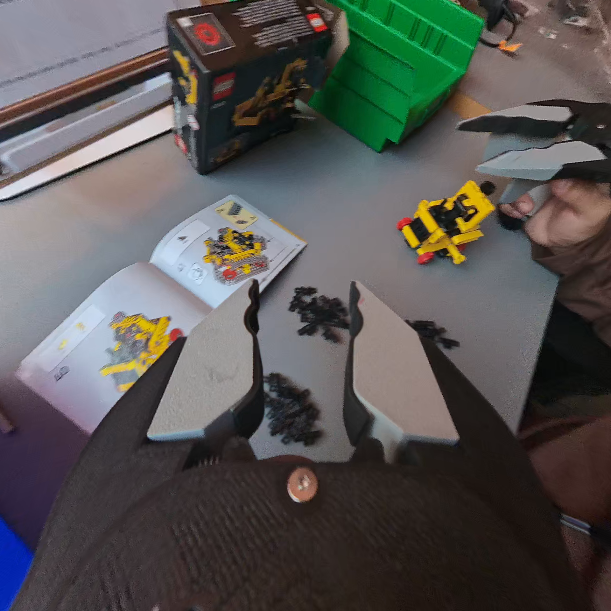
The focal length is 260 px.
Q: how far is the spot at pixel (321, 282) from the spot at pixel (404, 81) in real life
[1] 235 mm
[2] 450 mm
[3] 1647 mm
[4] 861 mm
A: [1]
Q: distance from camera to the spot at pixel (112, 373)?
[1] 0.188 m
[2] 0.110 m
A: [1]
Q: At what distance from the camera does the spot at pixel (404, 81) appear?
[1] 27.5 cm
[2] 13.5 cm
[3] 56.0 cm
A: [1]
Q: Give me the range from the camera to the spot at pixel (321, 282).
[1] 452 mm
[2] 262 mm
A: [2]
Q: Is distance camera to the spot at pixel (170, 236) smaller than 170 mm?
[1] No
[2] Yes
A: [1]
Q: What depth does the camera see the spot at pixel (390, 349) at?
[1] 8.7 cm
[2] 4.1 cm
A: [1]
